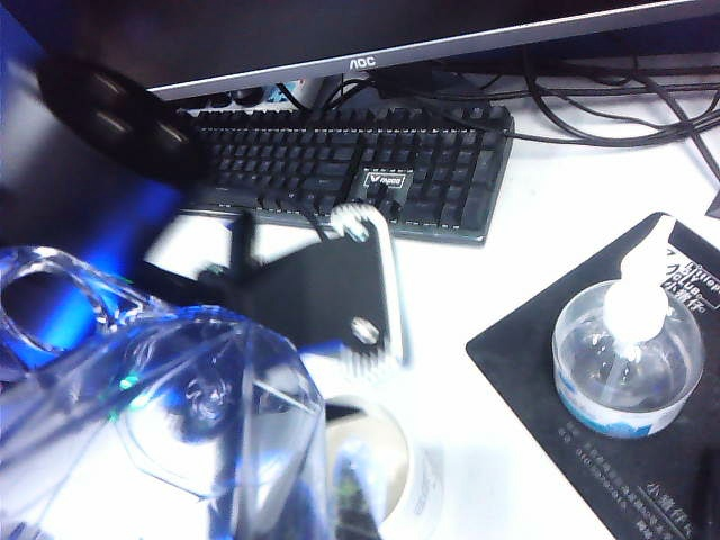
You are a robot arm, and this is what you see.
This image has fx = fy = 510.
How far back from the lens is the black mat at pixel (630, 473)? roughly 34.9 cm
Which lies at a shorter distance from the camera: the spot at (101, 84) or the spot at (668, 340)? the spot at (101, 84)
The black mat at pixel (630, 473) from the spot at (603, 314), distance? roughly 12.8 cm
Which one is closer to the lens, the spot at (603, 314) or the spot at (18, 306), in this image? the spot at (18, 306)
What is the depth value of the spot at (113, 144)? roughly 15.0 cm
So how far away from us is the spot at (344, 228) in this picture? roughly 21.6 cm
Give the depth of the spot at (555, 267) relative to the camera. roughly 44.5 cm
